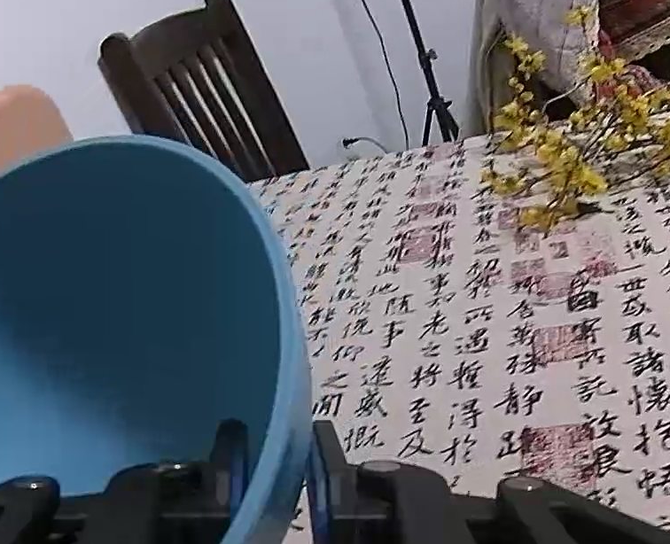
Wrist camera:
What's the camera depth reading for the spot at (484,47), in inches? 47.9 inches
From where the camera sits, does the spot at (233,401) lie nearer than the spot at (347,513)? no
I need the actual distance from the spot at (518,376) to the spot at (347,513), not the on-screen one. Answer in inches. 12.1 inches
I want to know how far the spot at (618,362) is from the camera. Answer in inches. 14.2 inches
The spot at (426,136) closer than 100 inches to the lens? yes
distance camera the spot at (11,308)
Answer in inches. 7.2 inches
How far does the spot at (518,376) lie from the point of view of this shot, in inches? 14.9 inches
